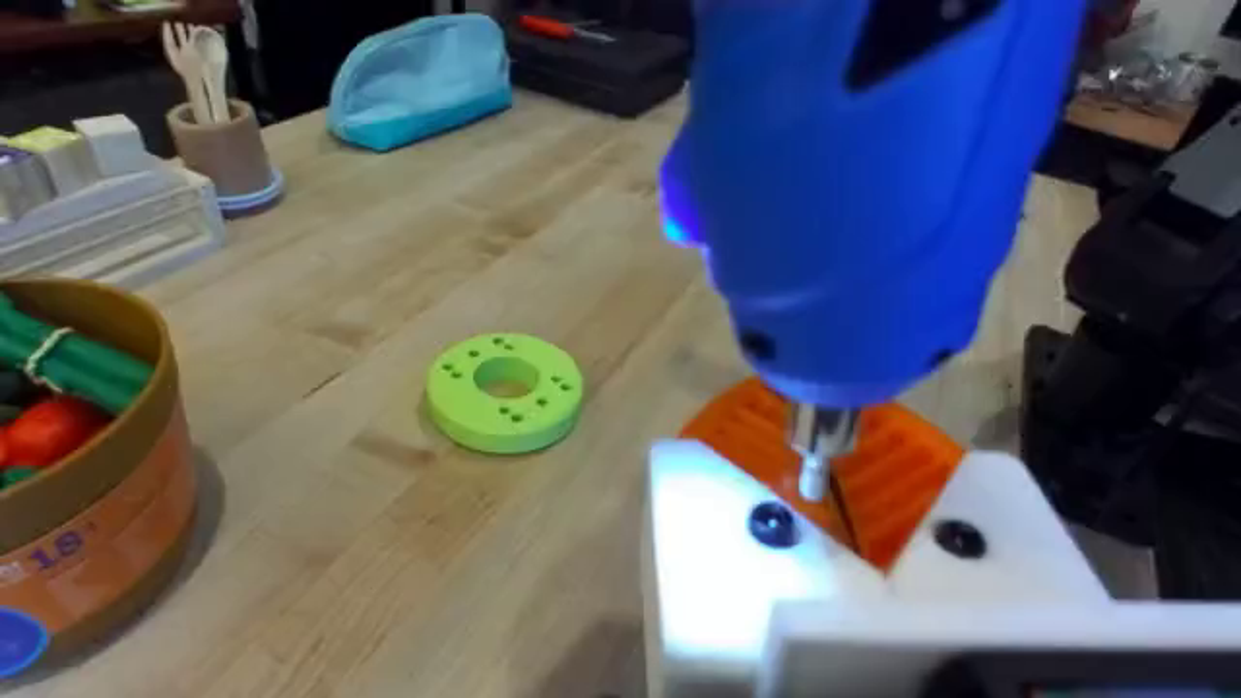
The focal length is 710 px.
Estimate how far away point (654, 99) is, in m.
0.850
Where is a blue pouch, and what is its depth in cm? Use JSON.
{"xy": [419, 84], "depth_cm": 68.7}
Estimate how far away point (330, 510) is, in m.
0.340
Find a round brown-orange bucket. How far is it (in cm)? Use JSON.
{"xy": [97, 520], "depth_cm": 24.3}
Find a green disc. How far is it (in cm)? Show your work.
Location: (501, 379)
Edge pixels: (427, 393), (582, 393)
Apparent size = 582 - 427 = 155 px
True size: about 8.5 cm
Depth = focal length * true size / apparent size = 710 * 8.5 / 155 = 38.9 cm
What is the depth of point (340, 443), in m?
0.375
